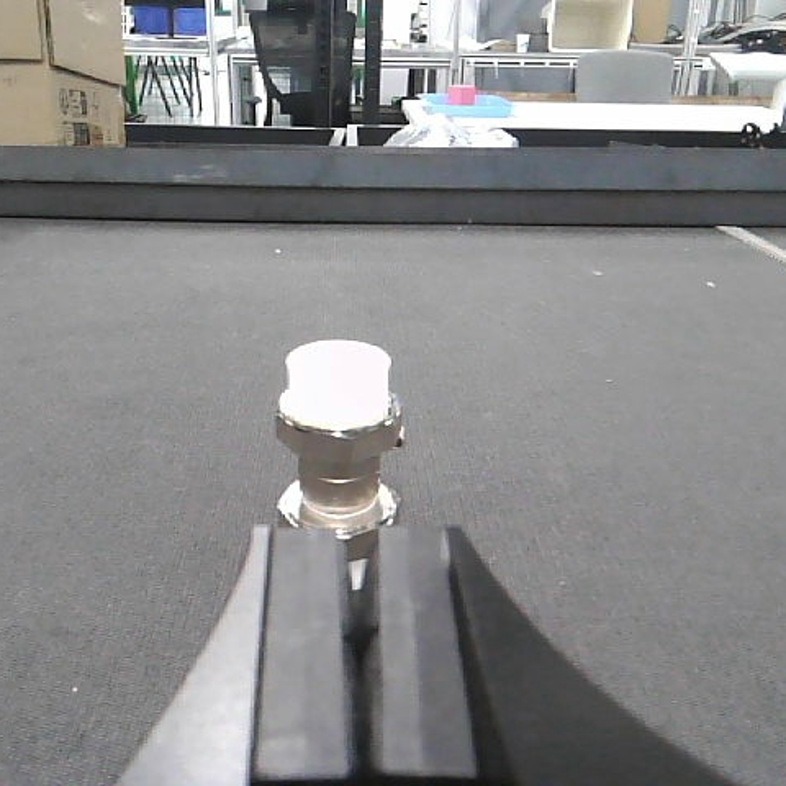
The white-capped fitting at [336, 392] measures 3.7 centimeters across.
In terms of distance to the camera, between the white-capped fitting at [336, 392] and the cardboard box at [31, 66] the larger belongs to the cardboard box.
